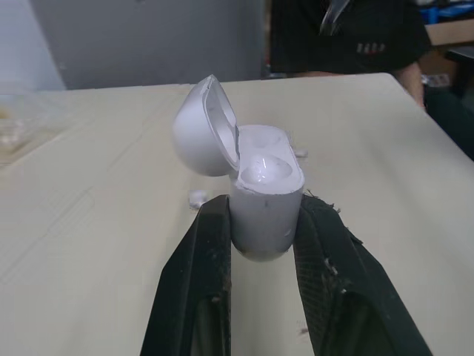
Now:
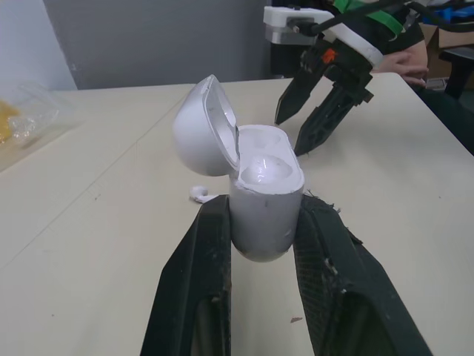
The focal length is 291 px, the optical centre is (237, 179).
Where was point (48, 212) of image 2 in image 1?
[42, 219]
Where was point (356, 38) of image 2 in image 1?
moved
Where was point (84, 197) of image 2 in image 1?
[78, 203]
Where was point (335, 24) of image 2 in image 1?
moved
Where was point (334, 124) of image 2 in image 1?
moved
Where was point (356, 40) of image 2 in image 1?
moved
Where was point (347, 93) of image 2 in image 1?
moved
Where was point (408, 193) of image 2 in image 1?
[400, 191]
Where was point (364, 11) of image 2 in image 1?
moved
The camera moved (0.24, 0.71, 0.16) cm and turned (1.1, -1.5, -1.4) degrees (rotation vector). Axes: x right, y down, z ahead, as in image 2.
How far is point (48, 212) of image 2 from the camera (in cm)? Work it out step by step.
Same point in image 1: (42, 219)
Lens distortion: small
Without the rotation = (42, 219) rotated by (-1.1, 1.5, 1.4) degrees = (51, 219)
Disparity in y = 219 - 212 = 7 px, too small to triangulate
Depth by eye ≈ 29.3 cm
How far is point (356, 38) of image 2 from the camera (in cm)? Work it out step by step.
Same point in image 1: it moved, so can't triangulate
Depth by eye ≈ 23.5 cm
